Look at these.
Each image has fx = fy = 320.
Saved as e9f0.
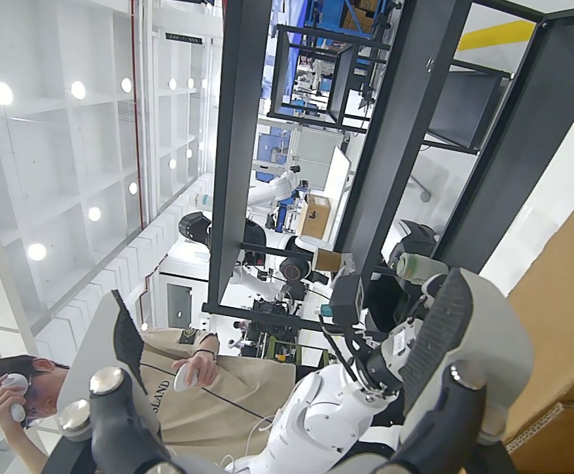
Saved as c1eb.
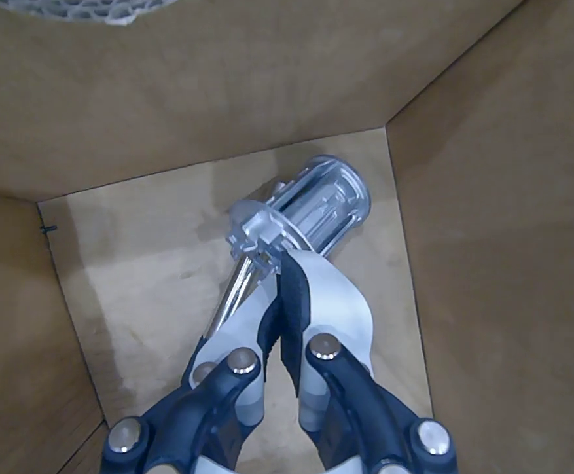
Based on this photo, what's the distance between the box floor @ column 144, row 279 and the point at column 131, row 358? 0.051 m.
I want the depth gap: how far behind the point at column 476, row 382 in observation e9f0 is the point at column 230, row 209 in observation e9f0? 0.621 m.
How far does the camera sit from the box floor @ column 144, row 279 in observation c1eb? 0.194 m.
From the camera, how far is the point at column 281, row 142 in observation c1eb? 0.189 m.
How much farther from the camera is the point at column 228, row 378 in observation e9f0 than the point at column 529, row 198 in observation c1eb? 0.739 m.
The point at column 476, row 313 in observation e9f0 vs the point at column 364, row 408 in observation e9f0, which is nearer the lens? The point at column 476, row 313 in observation e9f0.
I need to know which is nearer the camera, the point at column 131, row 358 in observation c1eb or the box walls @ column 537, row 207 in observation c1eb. The box walls @ column 537, row 207 in observation c1eb.
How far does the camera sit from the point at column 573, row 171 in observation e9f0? 0.372 m.
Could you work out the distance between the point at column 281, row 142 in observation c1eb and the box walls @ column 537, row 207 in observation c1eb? 0.131 m.
